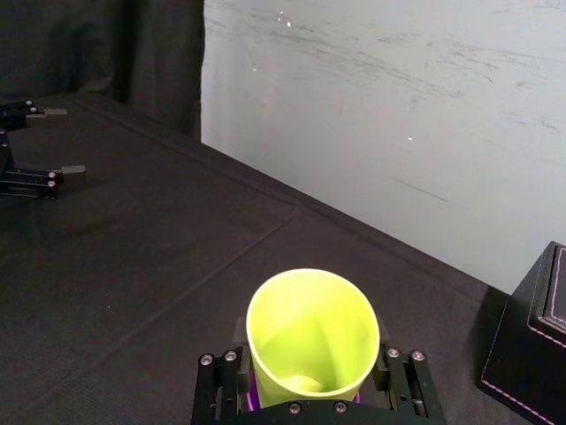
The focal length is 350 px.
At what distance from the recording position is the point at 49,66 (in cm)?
67.0

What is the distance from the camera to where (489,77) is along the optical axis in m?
0.54

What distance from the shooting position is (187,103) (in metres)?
0.80

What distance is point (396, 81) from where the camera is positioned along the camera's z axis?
624mm

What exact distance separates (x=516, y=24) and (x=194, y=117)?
635 mm

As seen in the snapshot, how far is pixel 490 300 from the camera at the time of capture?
38.8 centimetres

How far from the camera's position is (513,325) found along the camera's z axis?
288 mm

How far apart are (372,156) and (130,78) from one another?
0.56m

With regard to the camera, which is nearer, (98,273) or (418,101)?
(98,273)

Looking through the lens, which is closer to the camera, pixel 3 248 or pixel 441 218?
pixel 3 248

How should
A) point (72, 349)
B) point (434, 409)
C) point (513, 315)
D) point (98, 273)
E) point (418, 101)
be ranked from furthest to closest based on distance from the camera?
point (418, 101), point (98, 273), point (513, 315), point (72, 349), point (434, 409)

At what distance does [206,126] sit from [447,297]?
2.634ft

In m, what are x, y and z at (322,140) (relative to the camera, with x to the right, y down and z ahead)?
(0.079, -0.171, 0.768)

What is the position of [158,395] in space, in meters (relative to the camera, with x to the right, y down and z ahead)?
(-0.096, 0.133, 0.259)

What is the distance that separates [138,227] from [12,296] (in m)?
0.14

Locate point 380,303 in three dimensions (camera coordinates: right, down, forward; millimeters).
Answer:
(99, 89, 365)

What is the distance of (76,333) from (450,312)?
1.176ft

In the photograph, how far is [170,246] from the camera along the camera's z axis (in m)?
0.39

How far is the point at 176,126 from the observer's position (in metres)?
0.82

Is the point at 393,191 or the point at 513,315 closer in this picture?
the point at 513,315

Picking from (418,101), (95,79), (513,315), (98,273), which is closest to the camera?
(513,315)

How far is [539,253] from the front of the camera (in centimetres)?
58.4

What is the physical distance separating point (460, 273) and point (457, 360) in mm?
130
